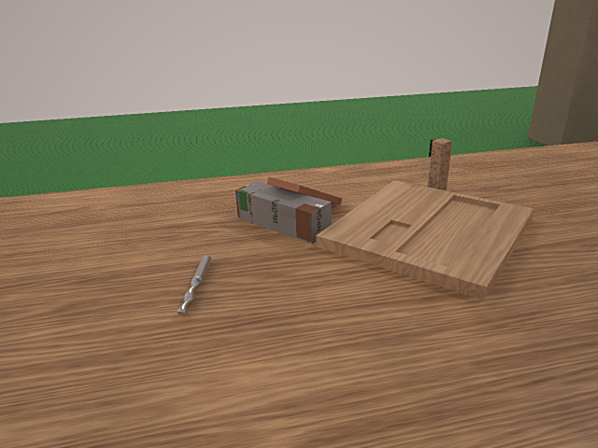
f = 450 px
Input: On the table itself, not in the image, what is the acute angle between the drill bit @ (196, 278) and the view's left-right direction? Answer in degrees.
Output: 87°
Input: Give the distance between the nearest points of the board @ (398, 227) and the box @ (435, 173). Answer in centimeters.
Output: 1.5 centimetres
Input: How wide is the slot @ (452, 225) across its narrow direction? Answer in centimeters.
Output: 4.8 centimetres
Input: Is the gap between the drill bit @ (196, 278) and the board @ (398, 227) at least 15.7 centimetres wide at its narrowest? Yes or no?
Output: no
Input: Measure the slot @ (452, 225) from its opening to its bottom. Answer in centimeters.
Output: 0.6 centimetres
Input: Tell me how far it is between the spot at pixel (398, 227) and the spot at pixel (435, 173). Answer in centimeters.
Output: 12.1 centimetres
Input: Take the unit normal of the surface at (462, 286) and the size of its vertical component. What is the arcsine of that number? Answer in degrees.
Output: 0°
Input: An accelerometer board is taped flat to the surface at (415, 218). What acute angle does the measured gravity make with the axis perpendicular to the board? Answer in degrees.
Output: 0°
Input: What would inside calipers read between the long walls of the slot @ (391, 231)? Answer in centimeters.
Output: 2.1 centimetres
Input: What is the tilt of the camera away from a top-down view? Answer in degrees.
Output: 64°
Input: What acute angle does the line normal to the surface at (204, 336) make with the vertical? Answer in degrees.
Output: 0°
